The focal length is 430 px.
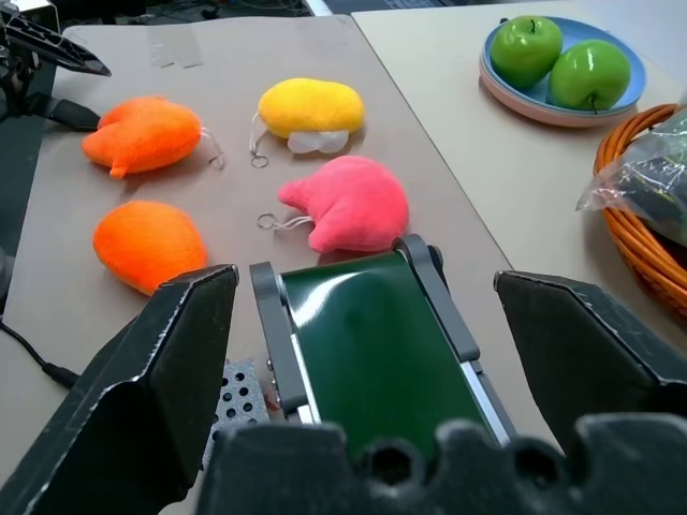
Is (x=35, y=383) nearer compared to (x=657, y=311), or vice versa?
(x=35, y=383)

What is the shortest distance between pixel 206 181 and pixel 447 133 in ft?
0.842

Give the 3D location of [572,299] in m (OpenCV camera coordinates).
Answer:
(0.040, 0.008, 0.073)

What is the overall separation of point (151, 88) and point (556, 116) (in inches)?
17.33

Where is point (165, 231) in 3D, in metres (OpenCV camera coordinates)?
(-0.120, -0.017, 0.295)

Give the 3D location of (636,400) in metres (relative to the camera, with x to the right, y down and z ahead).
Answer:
(0.042, 0.021, 0.060)

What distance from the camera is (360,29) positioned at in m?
0.598

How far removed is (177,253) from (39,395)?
11.8 centimetres

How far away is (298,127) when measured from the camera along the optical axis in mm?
402

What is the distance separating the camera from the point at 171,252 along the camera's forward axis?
0.287 metres

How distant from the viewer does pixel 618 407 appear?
6.3cm

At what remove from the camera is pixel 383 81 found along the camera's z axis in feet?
1.691

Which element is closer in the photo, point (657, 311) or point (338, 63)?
point (657, 311)

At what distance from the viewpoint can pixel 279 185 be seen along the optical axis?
0.387 m

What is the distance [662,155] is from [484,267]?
0.148 meters

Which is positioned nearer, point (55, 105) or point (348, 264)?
point (348, 264)

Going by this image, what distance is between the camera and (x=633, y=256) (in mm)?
296

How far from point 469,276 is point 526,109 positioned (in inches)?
9.33

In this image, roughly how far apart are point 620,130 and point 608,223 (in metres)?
0.125

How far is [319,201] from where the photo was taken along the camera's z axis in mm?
327

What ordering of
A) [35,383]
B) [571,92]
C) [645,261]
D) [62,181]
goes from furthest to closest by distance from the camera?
[571,92], [62,181], [645,261], [35,383]

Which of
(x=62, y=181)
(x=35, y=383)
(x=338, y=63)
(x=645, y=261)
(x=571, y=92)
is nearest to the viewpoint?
(x=35, y=383)

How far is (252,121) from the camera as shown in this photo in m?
0.442
